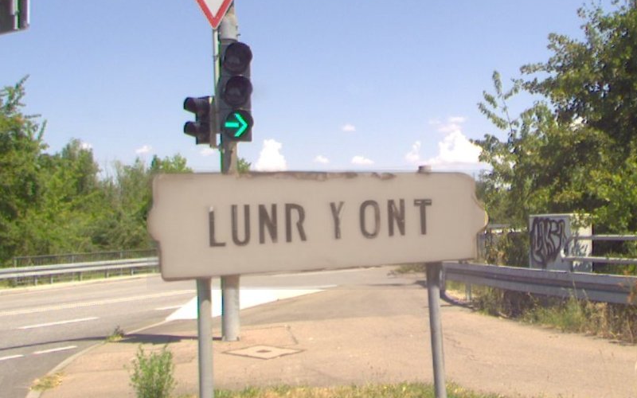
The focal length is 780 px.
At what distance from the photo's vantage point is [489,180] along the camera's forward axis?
61.3 ft

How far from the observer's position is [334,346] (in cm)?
886

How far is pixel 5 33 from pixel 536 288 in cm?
1596

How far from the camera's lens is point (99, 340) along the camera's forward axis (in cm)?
1097

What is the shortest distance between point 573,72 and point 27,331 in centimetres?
913

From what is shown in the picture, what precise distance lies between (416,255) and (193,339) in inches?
233

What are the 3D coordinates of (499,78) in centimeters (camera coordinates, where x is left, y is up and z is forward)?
(-440, 281, 1850)

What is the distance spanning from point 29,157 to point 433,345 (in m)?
31.2

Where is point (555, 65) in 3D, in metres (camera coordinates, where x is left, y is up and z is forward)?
(-3.73, 2.02, 11.91)

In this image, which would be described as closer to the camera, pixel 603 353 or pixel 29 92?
pixel 603 353

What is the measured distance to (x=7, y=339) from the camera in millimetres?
11742

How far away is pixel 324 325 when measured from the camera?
10.5 m

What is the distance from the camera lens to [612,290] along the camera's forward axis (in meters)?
8.54

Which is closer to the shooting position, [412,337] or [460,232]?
[460,232]

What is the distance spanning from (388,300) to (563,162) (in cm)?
434

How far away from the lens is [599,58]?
37.3 ft

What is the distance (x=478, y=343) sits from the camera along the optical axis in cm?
828

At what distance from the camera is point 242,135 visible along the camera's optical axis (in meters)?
9.58

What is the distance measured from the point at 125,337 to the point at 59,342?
35.6 inches

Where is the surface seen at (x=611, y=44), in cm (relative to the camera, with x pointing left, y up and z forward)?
(-482, 246, 1233)

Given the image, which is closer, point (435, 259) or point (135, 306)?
point (435, 259)

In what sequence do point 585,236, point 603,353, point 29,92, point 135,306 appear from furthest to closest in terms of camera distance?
point 29,92 → point 135,306 → point 585,236 → point 603,353

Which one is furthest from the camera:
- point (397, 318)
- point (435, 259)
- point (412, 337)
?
point (397, 318)
